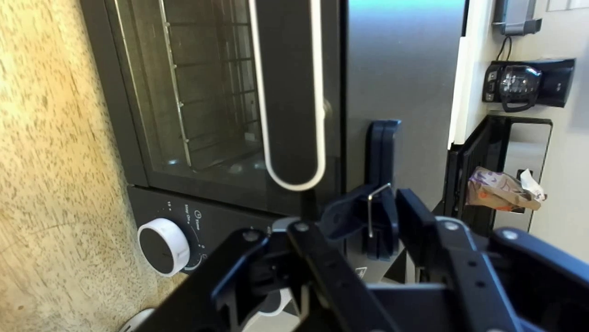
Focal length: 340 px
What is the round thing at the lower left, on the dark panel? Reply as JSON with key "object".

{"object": "control knob"}

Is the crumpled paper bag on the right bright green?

No, it's brown.

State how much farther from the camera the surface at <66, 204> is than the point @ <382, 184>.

7.4 centimeters

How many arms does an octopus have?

An octopus has eight arms.

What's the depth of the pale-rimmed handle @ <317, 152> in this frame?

12.8 centimeters

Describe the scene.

A black gripper reaches in front of a dark oven with a glass door and a brushed metal surface beside it. A speckled tan surface fills the left side. On the right are a black coffee maker and a crumpled brown paper bag against a pale background.

